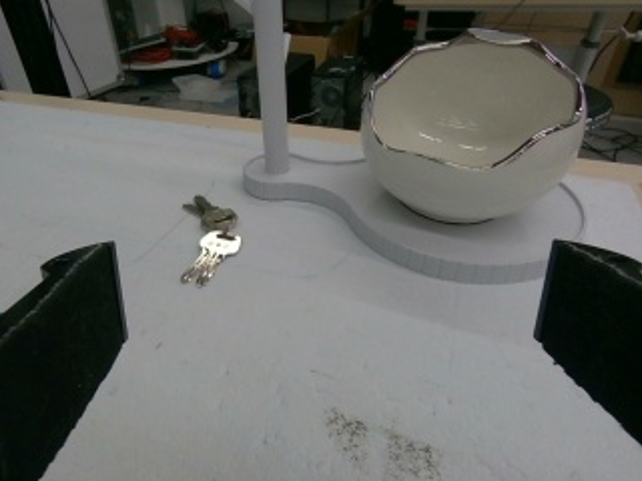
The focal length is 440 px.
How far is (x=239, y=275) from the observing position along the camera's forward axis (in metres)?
0.28

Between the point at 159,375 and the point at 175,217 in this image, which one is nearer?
the point at 159,375

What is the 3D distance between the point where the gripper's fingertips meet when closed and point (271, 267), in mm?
176

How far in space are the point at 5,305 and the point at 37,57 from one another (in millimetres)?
1725

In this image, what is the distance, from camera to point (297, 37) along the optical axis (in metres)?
2.39

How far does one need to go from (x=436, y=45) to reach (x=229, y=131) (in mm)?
234

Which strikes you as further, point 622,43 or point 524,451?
point 622,43

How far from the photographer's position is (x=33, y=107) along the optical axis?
531 millimetres

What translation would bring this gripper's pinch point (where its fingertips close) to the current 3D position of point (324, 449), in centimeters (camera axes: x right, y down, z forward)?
(0.2, 8.5, 7.8)

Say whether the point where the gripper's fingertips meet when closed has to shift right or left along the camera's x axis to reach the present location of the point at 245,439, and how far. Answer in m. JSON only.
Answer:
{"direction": "left", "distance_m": 0.032}

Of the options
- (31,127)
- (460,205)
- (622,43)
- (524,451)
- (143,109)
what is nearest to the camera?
(524,451)

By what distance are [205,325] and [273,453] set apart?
8.4cm

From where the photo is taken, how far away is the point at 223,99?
8.415 ft

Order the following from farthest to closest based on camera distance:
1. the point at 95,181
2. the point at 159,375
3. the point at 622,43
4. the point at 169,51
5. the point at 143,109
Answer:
the point at 169,51 → the point at 622,43 → the point at 143,109 → the point at 95,181 → the point at 159,375

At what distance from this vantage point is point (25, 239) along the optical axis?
0.30 meters

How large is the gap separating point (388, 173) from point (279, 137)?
0.344 feet

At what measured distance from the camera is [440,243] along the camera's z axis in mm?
289

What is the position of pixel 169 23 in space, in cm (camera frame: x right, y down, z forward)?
(-98.5, -141.6, 274.2)

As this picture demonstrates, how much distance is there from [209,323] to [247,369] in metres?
0.04

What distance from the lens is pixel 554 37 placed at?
204.0cm

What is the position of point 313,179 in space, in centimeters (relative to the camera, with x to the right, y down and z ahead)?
(-0.6, -4.9, 35.2)

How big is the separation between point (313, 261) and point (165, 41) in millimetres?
2978

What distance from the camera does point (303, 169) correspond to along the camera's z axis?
0.37 m

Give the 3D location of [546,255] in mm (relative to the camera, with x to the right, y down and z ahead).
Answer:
(141, 9, 287)

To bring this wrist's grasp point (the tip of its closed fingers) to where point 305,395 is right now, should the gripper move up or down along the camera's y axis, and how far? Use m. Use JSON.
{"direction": "down", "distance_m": 0.069}

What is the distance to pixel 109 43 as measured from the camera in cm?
256.3

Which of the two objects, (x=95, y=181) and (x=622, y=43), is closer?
(x=95, y=181)
